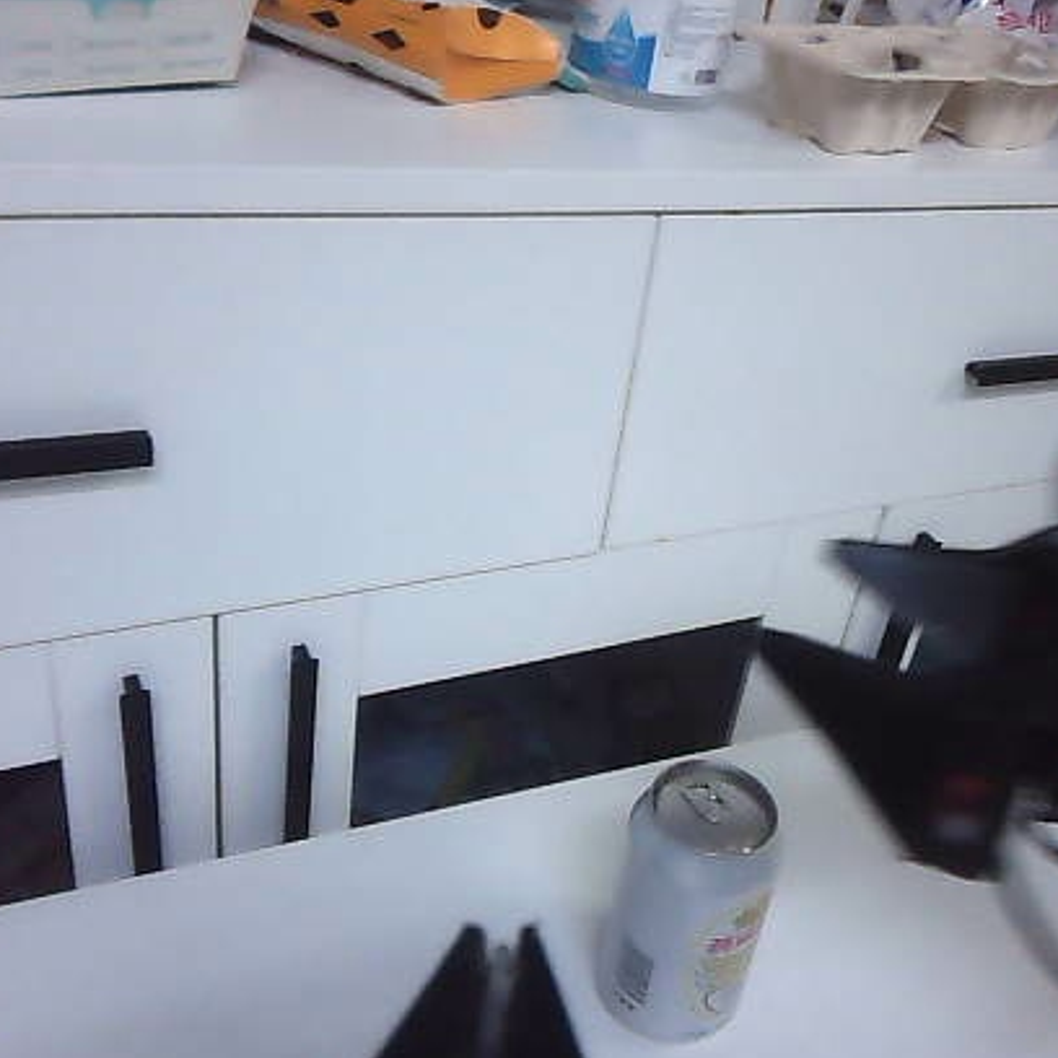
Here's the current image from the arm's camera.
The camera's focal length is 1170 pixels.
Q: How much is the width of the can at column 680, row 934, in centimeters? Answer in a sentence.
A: The true width of the can at column 680, row 934 is 5.9 cm.
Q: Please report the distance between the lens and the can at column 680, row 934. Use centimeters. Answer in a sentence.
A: The range from the camera to the can at column 680, row 934 is 48.0 cm.
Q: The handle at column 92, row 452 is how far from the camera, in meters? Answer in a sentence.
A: In this image, the depth of the handle at column 92, row 452 is roughly 0.469 m.
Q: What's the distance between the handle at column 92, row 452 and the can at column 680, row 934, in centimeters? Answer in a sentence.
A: The handle at column 92, row 452 and the can at column 680, row 934 sit about 30.6 cm from each other.
